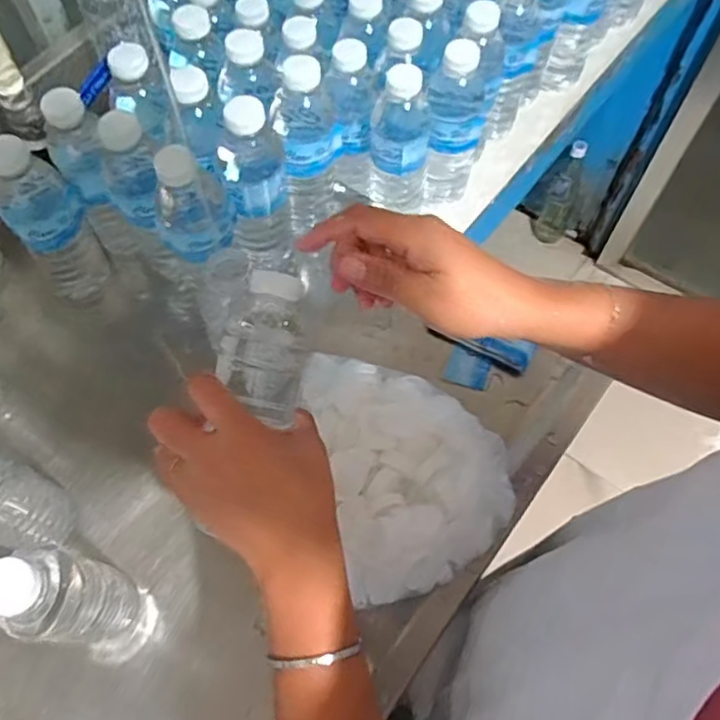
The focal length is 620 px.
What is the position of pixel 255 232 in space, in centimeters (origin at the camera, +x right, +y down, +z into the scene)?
(-9.4, -11.3, 56.1)

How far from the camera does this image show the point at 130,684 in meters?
0.45

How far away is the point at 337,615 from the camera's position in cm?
33.9

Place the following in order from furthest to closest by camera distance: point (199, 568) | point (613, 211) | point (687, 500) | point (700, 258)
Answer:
point (700, 258) > point (613, 211) > point (199, 568) > point (687, 500)

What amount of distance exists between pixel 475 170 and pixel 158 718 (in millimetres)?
632

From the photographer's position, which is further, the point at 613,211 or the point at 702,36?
the point at 613,211

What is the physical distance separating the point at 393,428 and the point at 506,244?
135.4 cm

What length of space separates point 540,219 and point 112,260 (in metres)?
1.38

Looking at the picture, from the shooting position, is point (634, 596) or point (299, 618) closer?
point (634, 596)

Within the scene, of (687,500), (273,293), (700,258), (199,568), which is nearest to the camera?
(687,500)

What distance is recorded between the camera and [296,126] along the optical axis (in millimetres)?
591

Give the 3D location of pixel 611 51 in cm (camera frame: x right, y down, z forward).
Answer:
(32.9, -40.3, 87.1)

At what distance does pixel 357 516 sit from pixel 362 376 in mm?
126

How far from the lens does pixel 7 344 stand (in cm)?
66.8

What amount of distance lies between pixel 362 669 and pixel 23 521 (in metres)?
0.28

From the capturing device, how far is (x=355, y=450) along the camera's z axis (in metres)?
0.48

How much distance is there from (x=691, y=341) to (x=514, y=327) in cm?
10.5

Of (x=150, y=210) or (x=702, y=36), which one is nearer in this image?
(x=150, y=210)

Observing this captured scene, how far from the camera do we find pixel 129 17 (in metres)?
0.58

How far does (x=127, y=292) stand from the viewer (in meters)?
0.65

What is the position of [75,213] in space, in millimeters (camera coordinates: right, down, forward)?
(-248, -127, 536)

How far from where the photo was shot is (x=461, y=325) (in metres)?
0.38

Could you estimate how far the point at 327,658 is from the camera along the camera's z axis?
0.33 m
